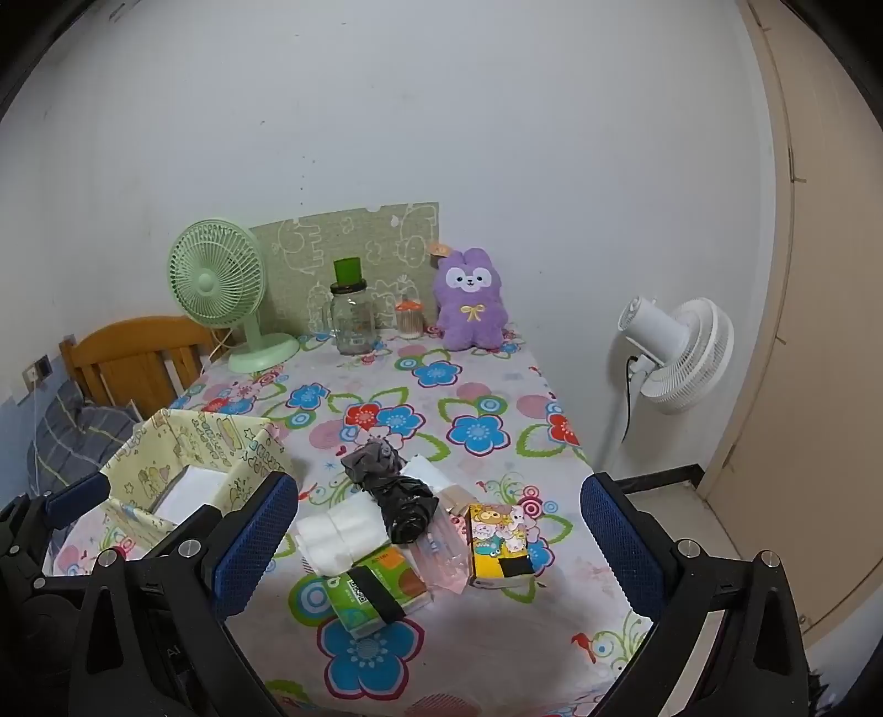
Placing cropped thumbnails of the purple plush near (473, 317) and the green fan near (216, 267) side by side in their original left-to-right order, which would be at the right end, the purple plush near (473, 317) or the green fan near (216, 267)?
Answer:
the purple plush
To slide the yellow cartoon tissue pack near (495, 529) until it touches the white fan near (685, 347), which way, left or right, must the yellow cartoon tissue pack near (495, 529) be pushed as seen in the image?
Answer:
right
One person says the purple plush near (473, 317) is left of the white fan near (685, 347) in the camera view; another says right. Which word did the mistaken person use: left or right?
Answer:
right
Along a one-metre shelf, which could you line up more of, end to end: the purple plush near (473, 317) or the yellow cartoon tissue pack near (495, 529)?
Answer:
the yellow cartoon tissue pack
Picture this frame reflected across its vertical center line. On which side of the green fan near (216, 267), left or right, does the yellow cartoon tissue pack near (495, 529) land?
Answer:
left
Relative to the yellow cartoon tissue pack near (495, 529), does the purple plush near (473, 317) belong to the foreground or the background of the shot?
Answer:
the background
